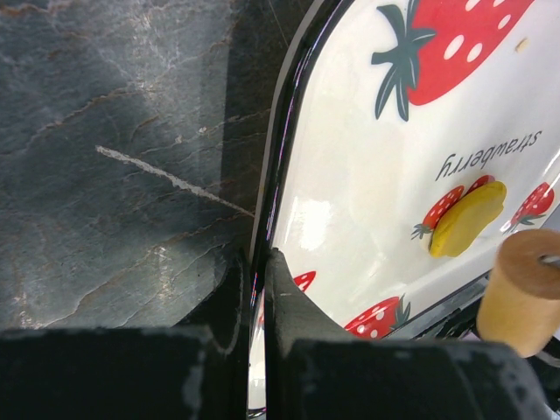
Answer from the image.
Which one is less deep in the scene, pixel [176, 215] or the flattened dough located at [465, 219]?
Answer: pixel [176, 215]
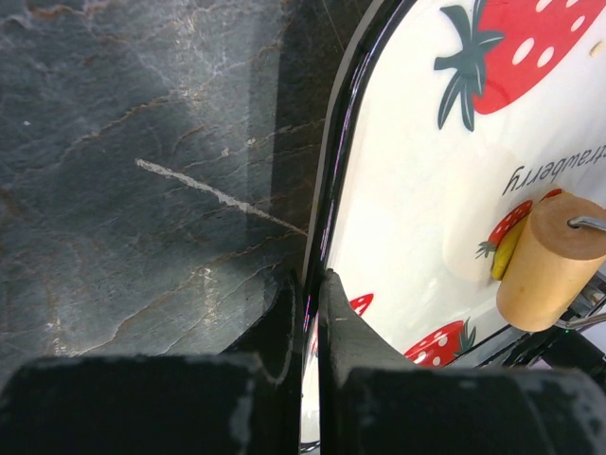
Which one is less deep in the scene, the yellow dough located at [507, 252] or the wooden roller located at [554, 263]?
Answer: the wooden roller
